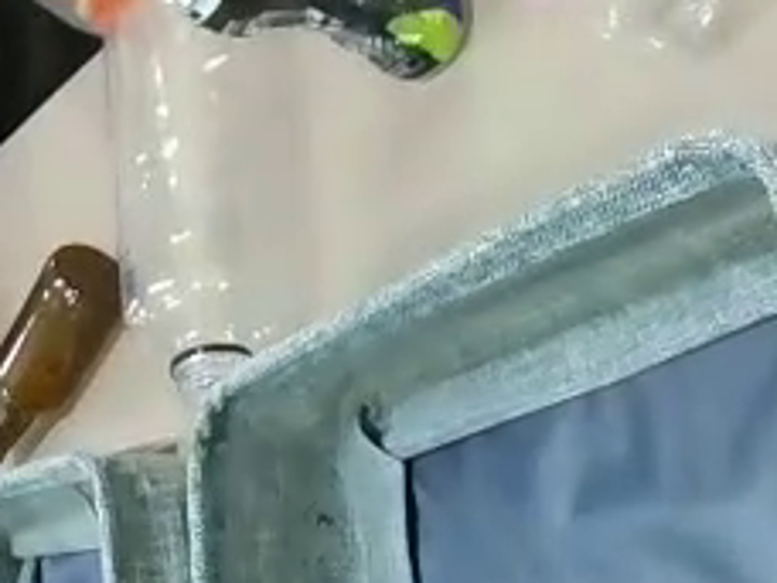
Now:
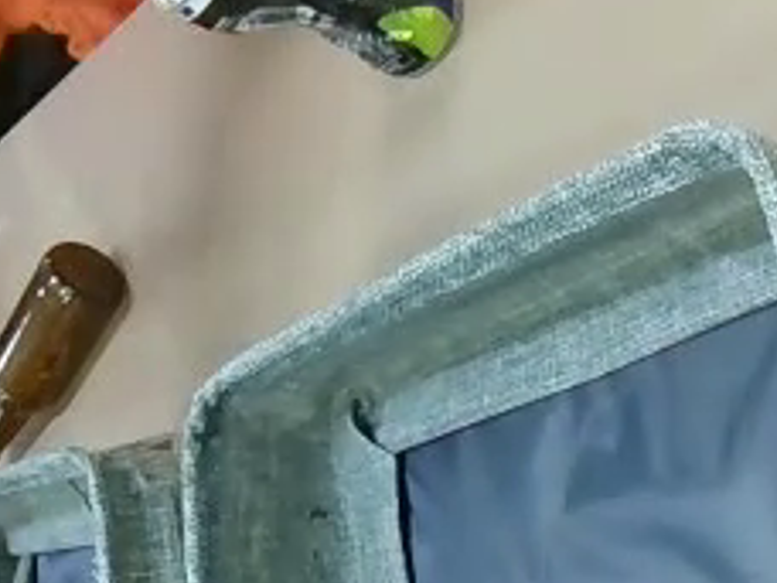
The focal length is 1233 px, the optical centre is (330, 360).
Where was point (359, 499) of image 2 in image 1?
[366, 506]
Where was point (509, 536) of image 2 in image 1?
[516, 545]
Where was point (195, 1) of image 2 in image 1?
[203, 4]
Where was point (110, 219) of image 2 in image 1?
[117, 222]
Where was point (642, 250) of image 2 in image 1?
[654, 257]
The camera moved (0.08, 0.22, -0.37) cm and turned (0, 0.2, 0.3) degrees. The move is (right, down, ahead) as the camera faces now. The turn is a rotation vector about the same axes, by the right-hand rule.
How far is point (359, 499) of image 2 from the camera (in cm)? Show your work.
Match in image 1: (366, 506)
Lens distortion: small
With the camera's turn undone = (366, 506) rotated by (0, -0.2, -0.3) degrees = (362, 506)
Shift in y = 506 - 499 = 7 px, too small to triangulate
Estimated depth ≈ 52.5 cm
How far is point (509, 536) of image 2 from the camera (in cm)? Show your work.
Match in image 1: (516, 545)
Lens distortion: small
With the camera's turn undone = (516, 545) rotated by (0, -0.2, -0.3) degrees = (513, 544)
Shift in y = 544 - 536 = 8 px, too small to triangulate
Estimated depth ≈ 46.4 cm
